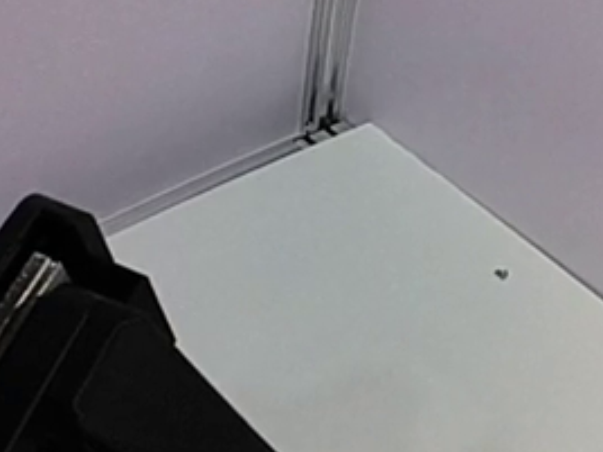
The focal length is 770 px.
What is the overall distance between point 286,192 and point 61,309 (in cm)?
60.2

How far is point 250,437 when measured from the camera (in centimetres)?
11.4

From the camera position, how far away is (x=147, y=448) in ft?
0.36

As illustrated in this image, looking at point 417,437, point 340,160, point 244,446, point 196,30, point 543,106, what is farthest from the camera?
point 340,160

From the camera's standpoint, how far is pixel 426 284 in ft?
2.10

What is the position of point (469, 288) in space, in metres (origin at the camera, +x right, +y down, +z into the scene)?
(0.142, 0.053, 0.640)

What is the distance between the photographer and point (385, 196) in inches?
28.43

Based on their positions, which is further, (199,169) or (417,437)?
(199,169)

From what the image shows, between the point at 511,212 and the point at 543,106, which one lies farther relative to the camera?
the point at 511,212

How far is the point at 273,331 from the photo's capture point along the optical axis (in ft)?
1.95

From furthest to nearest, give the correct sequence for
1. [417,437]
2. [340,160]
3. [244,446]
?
[340,160] > [417,437] > [244,446]

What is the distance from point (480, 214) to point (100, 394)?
2.074 ft

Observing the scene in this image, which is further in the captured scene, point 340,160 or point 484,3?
point 340,160

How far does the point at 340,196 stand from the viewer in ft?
2.35

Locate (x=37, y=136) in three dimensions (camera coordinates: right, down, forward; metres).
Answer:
(-0.227, -0.077, 0.631)

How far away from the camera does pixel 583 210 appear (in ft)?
2.04

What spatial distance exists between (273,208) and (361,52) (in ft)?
0.66

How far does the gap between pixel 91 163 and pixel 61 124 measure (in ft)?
0.18

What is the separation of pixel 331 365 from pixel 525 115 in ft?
0.89

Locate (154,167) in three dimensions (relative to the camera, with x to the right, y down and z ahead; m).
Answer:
(-0.145, -0.057, 0.744)

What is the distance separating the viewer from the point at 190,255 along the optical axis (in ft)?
2.13

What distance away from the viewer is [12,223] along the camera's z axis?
0.13 meters

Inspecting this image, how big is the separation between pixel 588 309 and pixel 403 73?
0.29m
